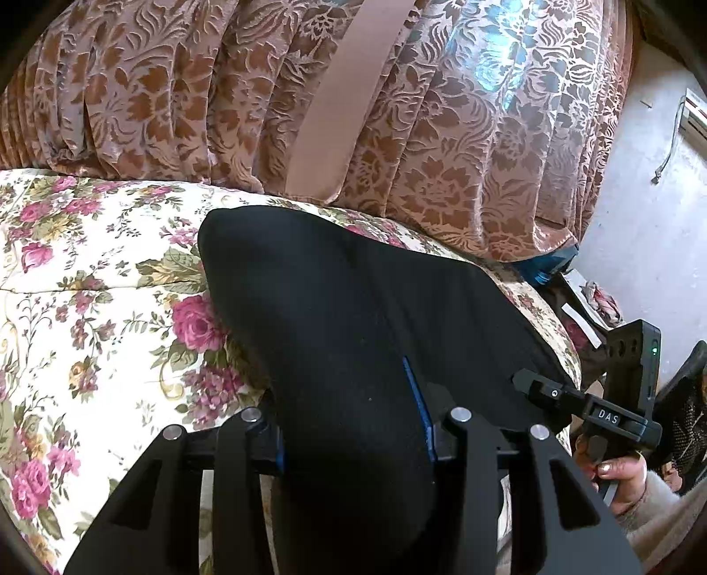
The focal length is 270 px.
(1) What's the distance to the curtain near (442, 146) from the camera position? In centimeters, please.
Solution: Estimated at 50.4 cm.
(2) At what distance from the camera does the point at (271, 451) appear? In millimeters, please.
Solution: 68 mm.
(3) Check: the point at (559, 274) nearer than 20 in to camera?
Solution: no
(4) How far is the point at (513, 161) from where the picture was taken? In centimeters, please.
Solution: Roughly 49.2 cm.
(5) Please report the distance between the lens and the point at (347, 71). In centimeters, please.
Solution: Roughly 32.9 cm from the viewpoint.
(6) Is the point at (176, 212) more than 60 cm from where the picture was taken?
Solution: no
